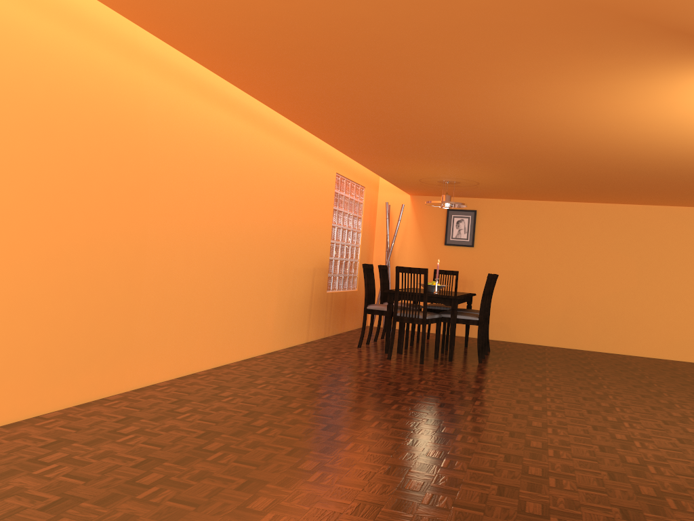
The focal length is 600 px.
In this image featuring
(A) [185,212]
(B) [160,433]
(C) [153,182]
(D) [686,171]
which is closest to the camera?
(B) [160,433]

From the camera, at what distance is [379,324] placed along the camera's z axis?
20.5ft

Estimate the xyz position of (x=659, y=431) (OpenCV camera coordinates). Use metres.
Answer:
(1.73, 0.95, 3.33)

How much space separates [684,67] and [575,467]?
174cm

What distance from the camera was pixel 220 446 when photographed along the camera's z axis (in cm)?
248

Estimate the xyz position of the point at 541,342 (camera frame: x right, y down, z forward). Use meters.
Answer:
(2.31, 0.98, 7.13)

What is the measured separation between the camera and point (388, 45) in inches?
98.8

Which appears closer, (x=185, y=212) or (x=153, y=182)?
(x=153, y=182)

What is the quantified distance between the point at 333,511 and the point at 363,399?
1.62 meters

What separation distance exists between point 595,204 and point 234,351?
15.4 ft

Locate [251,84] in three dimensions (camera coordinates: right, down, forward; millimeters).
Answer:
(-518, -951, 3248)

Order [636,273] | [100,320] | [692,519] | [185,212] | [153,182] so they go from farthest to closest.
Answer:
[636,273] > [185,212] > [153,182] > [100,320] > [692,519]

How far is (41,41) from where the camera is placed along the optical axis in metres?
2.56

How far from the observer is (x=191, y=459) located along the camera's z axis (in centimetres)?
229

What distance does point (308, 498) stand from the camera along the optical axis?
2.01 meters

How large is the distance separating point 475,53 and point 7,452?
2.40m

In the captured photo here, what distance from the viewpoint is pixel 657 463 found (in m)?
2.72

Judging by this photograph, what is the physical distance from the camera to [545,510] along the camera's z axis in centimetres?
207

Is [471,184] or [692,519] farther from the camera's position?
[471,184]

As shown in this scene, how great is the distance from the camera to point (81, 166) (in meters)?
2.84

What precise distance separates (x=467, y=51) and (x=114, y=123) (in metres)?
1.76

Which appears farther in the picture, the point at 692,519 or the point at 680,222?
the point at 680,222

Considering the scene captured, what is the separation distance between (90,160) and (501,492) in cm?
234
